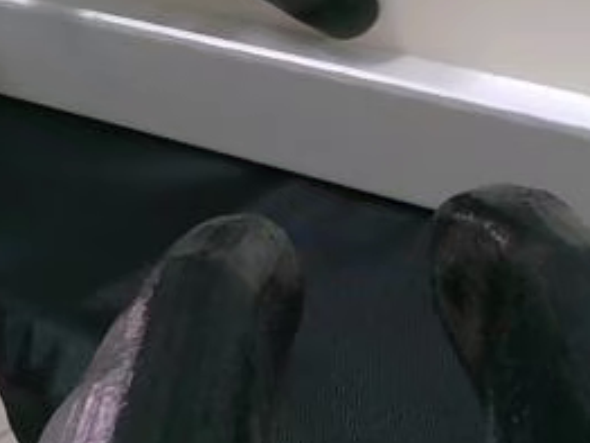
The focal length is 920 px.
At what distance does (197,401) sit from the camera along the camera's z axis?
6.5cm

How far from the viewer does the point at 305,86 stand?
183 mm

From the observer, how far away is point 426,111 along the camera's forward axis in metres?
0.174

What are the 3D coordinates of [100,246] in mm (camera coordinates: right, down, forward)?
(-42, 5, 200)

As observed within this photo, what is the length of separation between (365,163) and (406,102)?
20mm

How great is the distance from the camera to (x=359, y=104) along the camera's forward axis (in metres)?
0.180

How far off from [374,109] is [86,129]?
7.9cm

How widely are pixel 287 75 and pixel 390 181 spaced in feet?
0.104

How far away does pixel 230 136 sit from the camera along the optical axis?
0.666 feet

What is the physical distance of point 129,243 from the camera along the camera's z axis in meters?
0.200

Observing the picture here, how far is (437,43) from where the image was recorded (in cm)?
21.0

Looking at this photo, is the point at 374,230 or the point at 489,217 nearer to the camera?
the point at 489,217

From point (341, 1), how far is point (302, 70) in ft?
0.097

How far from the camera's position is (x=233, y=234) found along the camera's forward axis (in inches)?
3.37

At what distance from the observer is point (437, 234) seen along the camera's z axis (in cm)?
10.3

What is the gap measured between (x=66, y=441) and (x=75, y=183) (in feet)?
0.496

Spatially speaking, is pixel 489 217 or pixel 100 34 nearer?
pixel 489 217

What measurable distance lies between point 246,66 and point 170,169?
0.129 feet

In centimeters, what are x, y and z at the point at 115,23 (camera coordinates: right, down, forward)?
(-3.8, -4.3, 19.3)

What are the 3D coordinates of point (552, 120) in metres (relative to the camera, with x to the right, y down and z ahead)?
(0.051, -0.020, 0.178)
